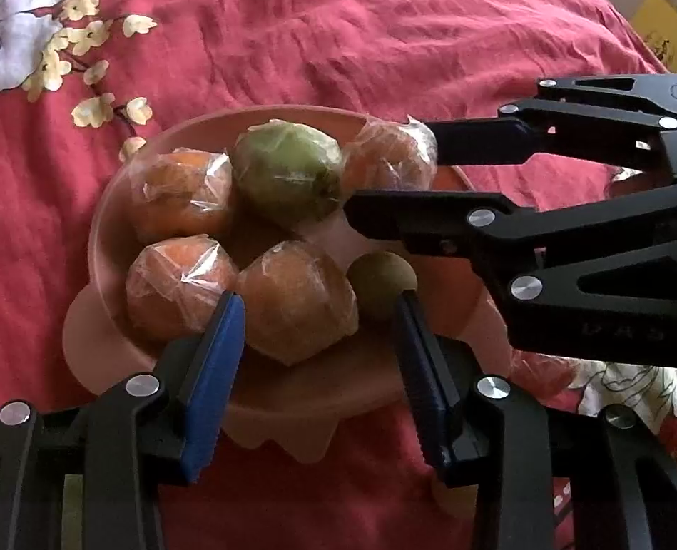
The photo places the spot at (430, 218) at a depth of 124 millimetres.
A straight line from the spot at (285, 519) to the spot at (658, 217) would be 147 millimetres long.
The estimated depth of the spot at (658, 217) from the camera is 89 millimetres.
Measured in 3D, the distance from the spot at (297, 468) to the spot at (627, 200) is 132 millimetres.
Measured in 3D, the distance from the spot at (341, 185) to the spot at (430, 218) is 40 millimetres.
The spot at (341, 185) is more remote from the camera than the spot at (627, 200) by 57 millimetres.
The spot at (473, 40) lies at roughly 235 millimetres from the camera.
